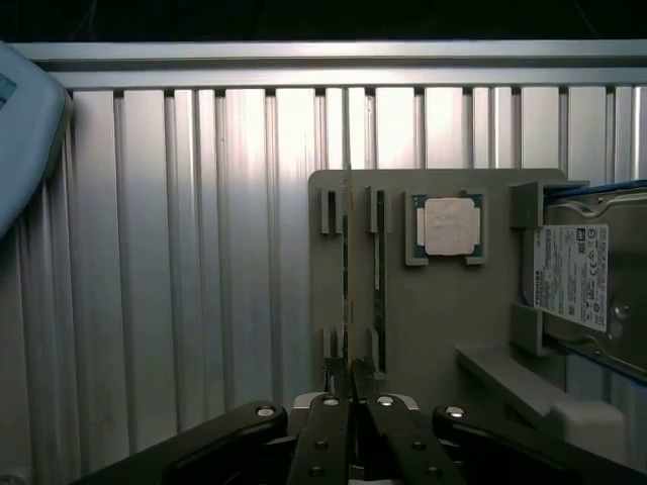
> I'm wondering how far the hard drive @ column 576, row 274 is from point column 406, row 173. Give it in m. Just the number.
0.137
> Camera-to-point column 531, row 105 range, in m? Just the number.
0.321
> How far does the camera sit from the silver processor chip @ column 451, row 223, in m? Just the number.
0.300
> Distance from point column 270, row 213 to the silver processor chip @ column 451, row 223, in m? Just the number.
0.141
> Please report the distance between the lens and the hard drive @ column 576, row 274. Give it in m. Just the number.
0.246
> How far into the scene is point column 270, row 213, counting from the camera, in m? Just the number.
0.321
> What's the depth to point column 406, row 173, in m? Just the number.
0.314
